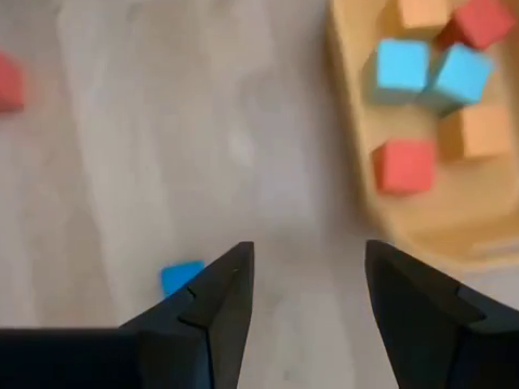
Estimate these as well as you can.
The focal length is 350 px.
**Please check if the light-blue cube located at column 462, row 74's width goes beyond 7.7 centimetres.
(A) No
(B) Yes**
A

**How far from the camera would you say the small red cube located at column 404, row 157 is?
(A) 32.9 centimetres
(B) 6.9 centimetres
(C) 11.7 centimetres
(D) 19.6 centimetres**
D

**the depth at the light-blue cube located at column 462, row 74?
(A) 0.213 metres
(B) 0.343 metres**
A

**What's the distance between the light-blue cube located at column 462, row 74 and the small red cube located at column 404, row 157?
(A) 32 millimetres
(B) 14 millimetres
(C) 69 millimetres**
C

